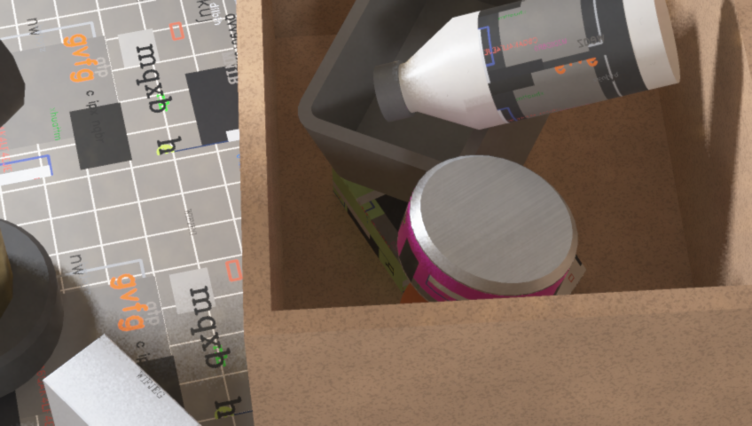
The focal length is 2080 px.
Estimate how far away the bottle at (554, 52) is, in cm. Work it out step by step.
Actual size ≈ 15.3 cm
Edge pixels: (376, 94), (671, 25)
Apparent size = √((671 − 376)² + (94 − 25)²) = 303 px
Depth = focal length × actual size ÷ apparent size = 2080 × 15.3 ÷ 303 = 105.0 cm
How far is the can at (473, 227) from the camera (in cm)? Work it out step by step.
Actual size ≈ 8.7 cm
Edge pixels: (398, 231), (574, 222)
Apparent size = √((574 − 398)² + (231 − 222)²) = 176 px
Depth = focal length × actual size ÷ apparent size = 2080 × 8.7 ÷ 176 = 102.8 cm
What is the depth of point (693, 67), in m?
1.16
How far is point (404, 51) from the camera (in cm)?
118.9
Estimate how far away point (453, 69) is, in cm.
103.9
